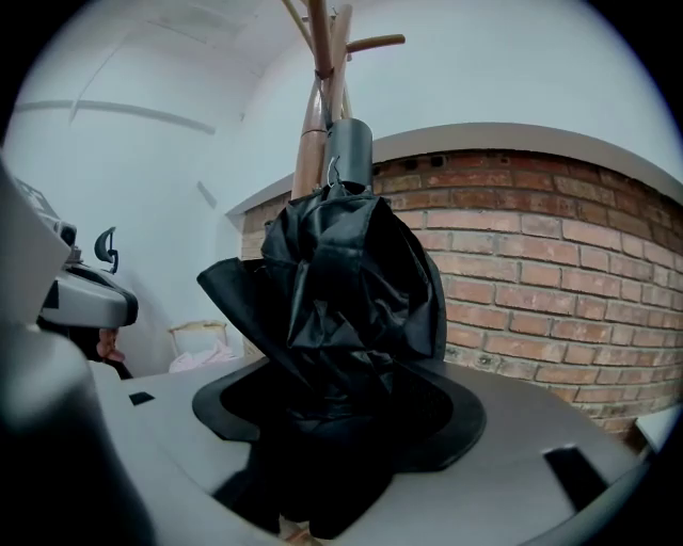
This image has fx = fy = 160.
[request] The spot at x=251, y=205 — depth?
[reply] approximately 87 cm
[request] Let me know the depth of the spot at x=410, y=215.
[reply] approximately 42 cm
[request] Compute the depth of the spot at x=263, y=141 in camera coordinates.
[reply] approximately 66 cm
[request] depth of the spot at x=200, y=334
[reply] approximately 81 cm
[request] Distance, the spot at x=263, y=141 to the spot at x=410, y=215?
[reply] approximately 84 cm
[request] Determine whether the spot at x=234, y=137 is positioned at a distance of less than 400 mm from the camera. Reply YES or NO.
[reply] NO
